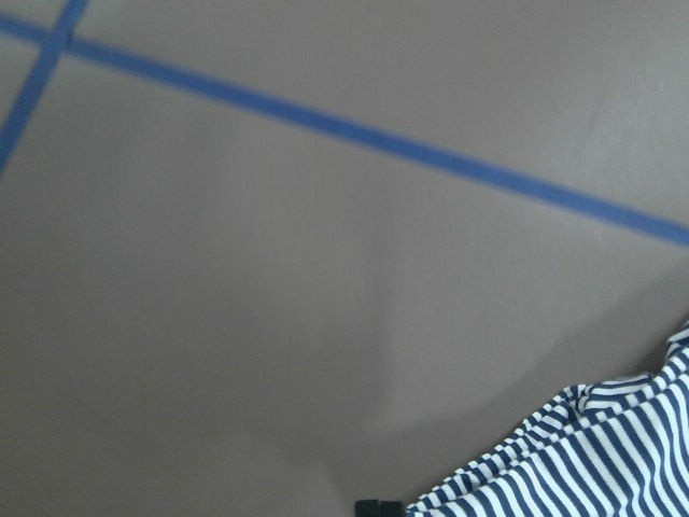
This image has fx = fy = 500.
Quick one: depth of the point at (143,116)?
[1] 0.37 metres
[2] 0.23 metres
[2] 0.23 metres
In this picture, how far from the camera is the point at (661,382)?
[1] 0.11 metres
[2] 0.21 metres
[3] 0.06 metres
[2] 0.21 metres
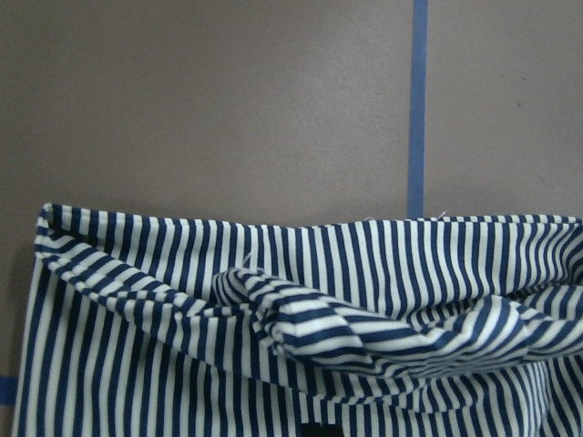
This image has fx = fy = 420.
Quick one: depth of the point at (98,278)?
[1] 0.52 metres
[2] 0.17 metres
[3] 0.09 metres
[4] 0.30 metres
[2] 0.17 metres
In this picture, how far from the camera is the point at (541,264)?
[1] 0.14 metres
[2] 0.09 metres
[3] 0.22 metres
[3] 0.22 metres
